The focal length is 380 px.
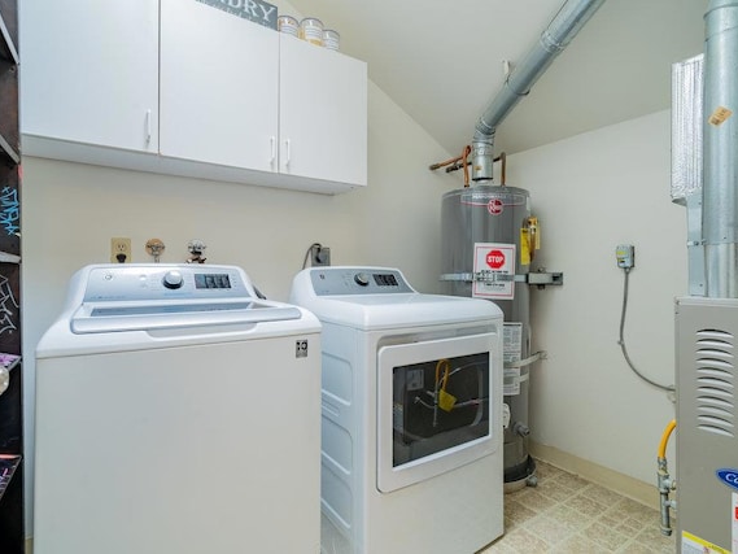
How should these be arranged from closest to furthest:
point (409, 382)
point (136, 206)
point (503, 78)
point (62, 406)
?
point (62, 406), point (409, 382), point (136, 206), point (503, 78)

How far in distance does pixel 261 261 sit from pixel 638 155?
2.14 metres

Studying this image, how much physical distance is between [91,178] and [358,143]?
1.25 metres

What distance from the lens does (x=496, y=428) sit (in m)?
1.67

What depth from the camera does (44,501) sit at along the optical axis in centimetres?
86

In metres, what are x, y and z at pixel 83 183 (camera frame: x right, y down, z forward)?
(-1.25, -0.41, 1.66)

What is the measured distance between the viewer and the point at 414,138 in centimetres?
271

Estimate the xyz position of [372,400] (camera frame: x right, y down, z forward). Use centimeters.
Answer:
(1, 44, 133)

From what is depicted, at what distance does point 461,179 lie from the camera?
113 inches

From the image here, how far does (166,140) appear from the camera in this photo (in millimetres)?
1509

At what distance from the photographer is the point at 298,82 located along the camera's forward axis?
181 cm

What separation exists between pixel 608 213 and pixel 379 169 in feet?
4.66

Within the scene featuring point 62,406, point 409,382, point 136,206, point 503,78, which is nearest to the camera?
point 62,406

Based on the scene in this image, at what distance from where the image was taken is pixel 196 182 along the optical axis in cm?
191

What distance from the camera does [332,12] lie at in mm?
2220

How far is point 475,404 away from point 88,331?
143 cm

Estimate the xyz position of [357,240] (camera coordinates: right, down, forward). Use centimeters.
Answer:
(-8, -24, 248)

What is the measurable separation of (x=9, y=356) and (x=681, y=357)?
1.95 metres

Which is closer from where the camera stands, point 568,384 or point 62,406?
point 62,406

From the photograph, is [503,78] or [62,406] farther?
[503,78]

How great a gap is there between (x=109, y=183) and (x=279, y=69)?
0.93 m

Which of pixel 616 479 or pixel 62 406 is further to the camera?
pixel 616 479

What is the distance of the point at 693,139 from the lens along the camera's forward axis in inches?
44.4
